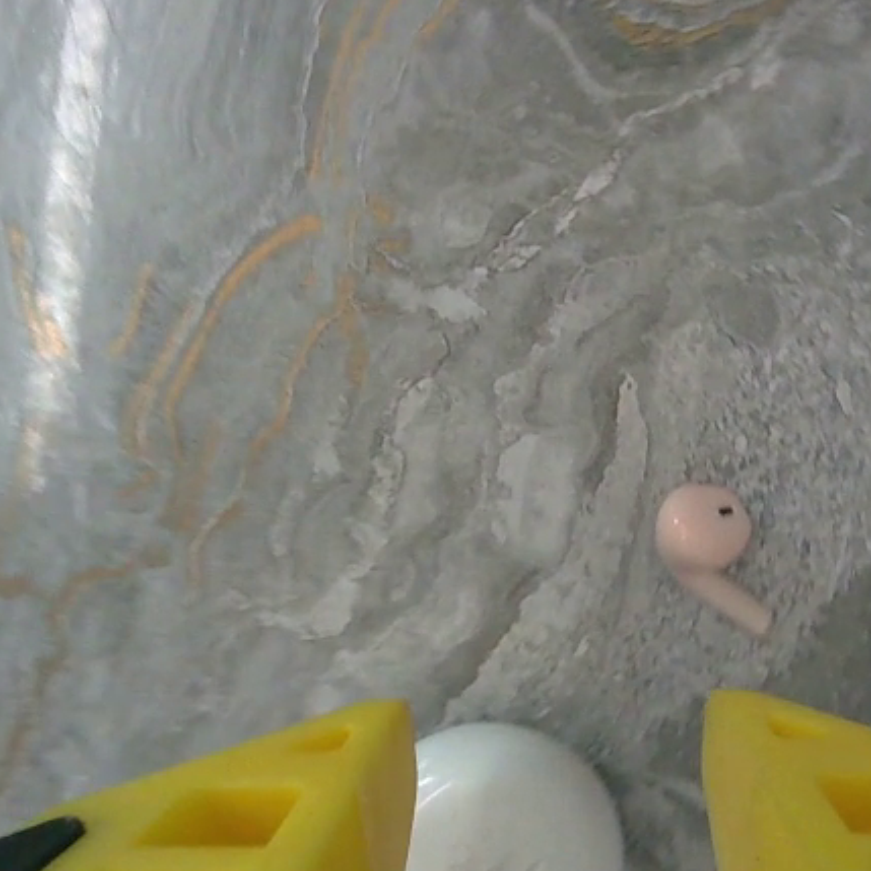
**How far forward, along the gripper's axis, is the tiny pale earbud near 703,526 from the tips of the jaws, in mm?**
50

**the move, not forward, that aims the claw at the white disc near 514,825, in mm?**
left 7 / down 47

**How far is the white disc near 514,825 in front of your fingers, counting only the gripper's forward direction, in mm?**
24

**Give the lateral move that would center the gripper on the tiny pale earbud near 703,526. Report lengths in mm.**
right 26

